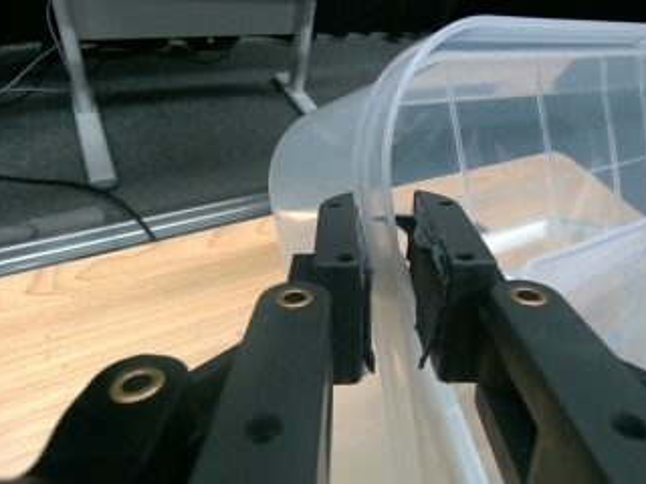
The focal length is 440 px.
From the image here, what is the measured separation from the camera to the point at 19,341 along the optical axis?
10.87 inches

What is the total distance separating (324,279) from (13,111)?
1672 mm

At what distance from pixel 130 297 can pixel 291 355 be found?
10.90 inches

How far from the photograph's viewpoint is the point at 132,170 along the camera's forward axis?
4.394 ft

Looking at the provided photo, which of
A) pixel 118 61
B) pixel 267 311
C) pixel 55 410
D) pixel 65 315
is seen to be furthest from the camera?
pixel 118 61

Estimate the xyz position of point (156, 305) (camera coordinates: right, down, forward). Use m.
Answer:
(-0.113, 0.043, 0.308)

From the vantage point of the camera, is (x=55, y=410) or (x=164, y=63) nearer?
(x=55, y=410)

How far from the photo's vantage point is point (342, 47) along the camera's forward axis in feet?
7.234

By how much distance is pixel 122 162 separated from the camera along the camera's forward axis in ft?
4.436

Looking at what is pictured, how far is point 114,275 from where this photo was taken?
31.9 centimetres

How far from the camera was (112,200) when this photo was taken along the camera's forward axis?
1246 mm

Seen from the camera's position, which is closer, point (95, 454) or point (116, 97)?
point (95, 454)

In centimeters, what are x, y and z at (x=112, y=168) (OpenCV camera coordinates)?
(-59.3, -20.8, 128.6)

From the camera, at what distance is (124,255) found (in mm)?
332

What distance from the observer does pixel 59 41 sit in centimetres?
133.4

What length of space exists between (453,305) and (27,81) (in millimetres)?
1821

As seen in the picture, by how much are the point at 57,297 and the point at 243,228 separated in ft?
0.450
